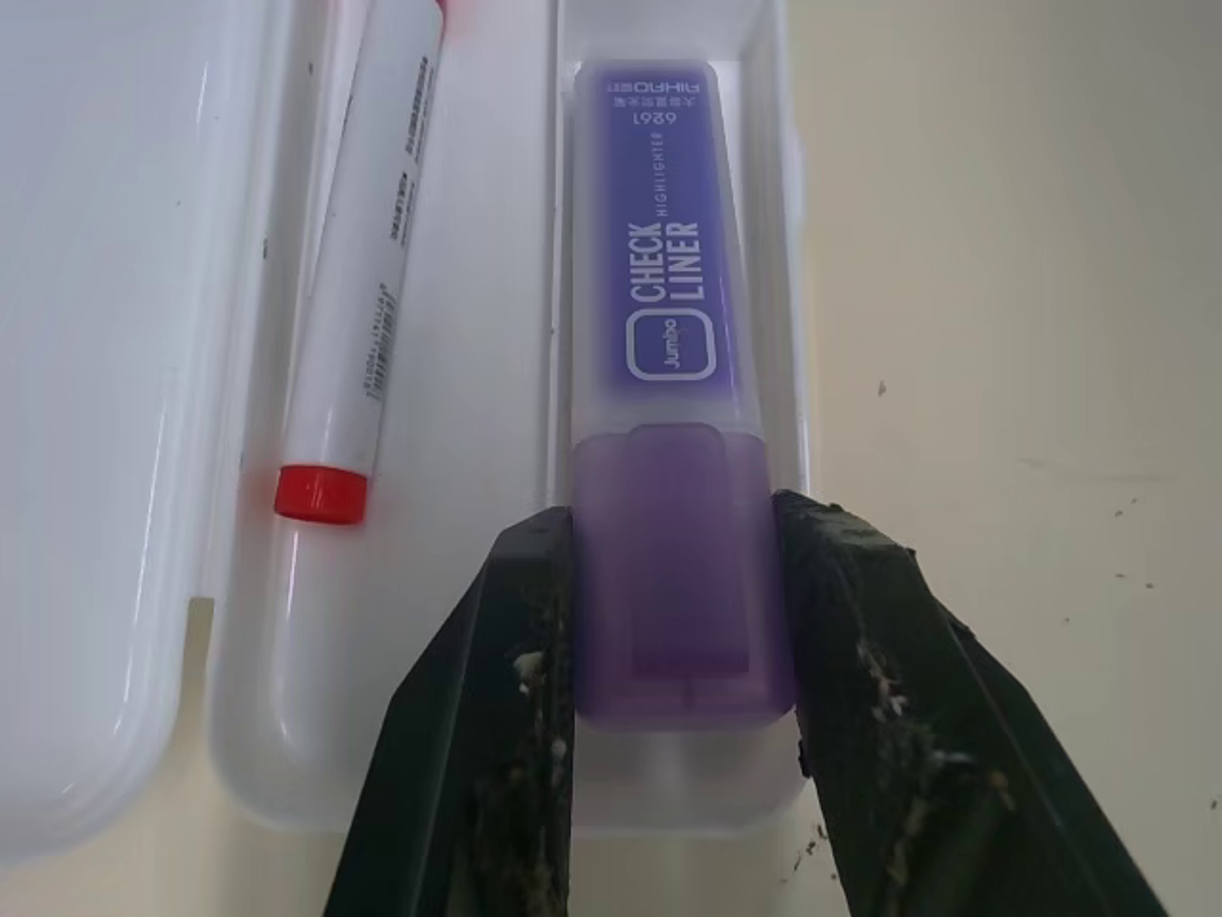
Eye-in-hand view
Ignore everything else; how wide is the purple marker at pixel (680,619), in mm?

23 mm

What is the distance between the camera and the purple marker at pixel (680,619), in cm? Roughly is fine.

8 cm

